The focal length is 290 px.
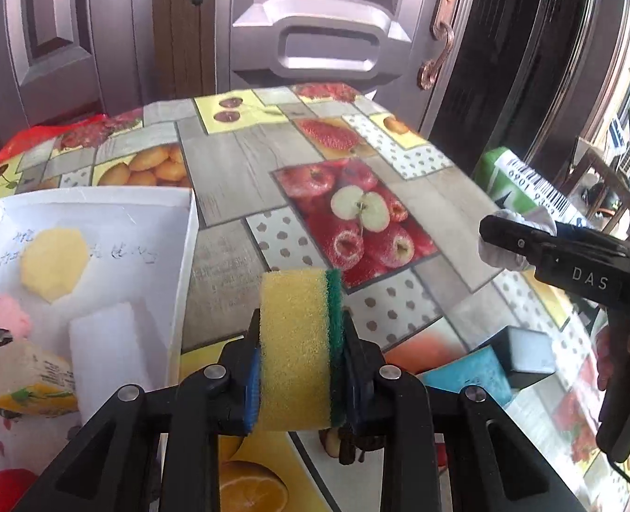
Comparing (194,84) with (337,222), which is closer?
(337,222)

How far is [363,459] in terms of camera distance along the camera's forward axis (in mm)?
150

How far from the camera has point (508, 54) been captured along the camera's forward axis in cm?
102.9

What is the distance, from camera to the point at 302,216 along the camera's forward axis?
27.3 cm

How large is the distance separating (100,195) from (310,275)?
0.732 feet

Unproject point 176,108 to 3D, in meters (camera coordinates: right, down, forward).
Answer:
(-0.211, -0.229, 0.365)

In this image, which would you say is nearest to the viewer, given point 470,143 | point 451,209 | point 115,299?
point 115,299

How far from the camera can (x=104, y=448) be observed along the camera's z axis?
44mm

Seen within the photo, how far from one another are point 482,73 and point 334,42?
1.30 m

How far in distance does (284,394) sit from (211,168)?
0.903 ft

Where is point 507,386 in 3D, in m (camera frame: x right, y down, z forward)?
(0.147, 0.099, 0.166)

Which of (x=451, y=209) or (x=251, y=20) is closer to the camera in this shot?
(x=451, y=209)

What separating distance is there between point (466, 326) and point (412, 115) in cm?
88.7

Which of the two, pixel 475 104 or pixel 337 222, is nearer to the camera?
pixel 337 222

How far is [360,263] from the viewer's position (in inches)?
9.82

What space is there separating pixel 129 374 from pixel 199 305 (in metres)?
0.08

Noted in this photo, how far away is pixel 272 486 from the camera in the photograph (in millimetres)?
131

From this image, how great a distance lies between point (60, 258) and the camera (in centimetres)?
16.4

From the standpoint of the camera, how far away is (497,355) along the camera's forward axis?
184 millimetres

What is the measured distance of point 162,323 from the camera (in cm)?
18.1

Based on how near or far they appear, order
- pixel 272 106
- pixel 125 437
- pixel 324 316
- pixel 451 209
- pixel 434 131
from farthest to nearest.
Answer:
1. pixel 434 131
2. pixel 272 106
3. pixel 451 209
4. pixel 324 316
5. pixel 125 437

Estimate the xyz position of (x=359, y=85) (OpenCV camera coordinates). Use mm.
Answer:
(138, -500, 734)

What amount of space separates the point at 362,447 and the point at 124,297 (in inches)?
7.84
